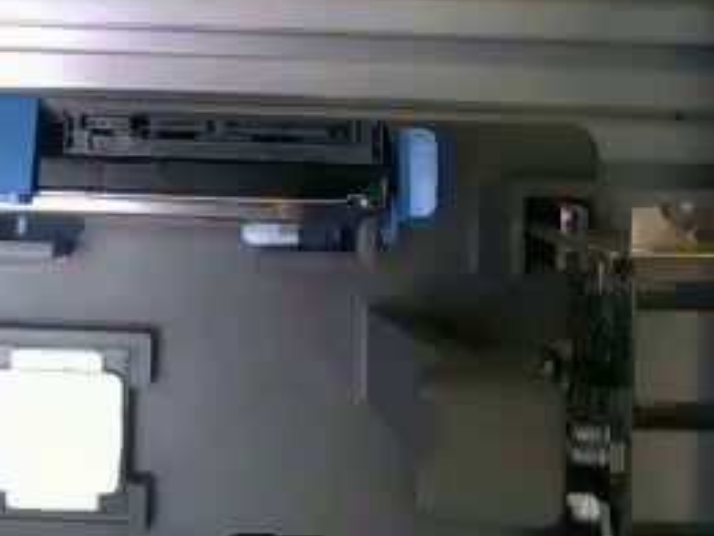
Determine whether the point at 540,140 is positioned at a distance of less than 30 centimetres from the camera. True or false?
false
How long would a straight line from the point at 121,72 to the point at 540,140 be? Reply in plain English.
Approximately 13.7 centimetres.
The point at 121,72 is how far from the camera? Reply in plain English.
About 34.3 centimetres from the camera.
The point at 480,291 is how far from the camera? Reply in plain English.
Maybe 35.5 centimetres.
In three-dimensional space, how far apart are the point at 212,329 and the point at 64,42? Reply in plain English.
I get 10.6 centimetres.
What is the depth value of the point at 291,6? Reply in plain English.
It's roughly 34.8 centimetres from the lens.
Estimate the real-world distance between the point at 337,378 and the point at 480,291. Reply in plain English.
Just about 5.3 centimetres.
